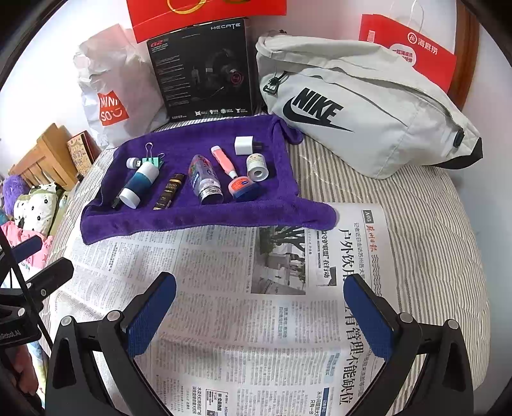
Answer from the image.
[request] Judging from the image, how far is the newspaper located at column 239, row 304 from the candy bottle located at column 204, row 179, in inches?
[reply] ~6.2 in
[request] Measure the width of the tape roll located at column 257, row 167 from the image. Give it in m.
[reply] That'd be about 0.028 m.
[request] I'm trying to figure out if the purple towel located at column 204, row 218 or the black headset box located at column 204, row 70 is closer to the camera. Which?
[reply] Closer: the purple towel
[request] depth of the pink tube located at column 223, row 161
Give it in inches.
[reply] The depth is 11.5 in.
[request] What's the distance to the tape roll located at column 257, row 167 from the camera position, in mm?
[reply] 261 mm.
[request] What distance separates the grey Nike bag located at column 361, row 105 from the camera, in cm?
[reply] The depth is 21.6 cm.
